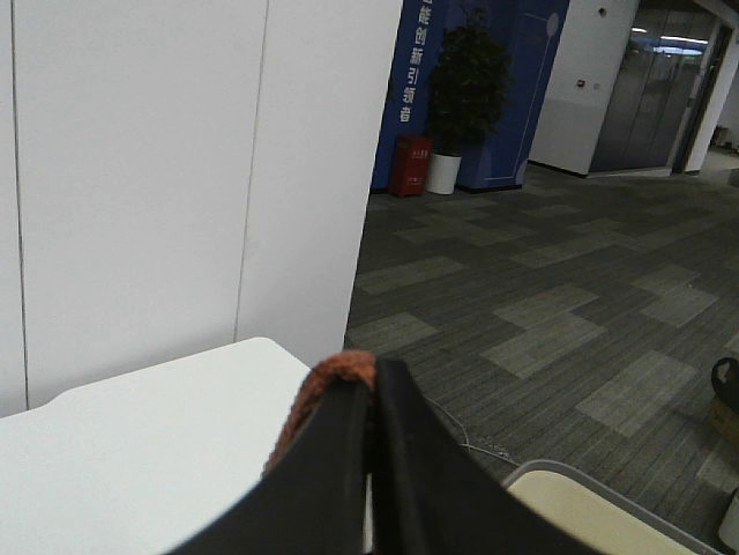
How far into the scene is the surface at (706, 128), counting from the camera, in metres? 8.146 metres, roughly.
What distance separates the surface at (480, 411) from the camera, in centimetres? 242.6 centimetres or so.
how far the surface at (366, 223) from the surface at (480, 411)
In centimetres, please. I get 240.4 centimetres.
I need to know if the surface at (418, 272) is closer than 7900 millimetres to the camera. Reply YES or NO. YES
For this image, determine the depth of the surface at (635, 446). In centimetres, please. Roughly 235.7 centimetres.
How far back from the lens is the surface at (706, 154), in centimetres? That's 841.7 centimetres.
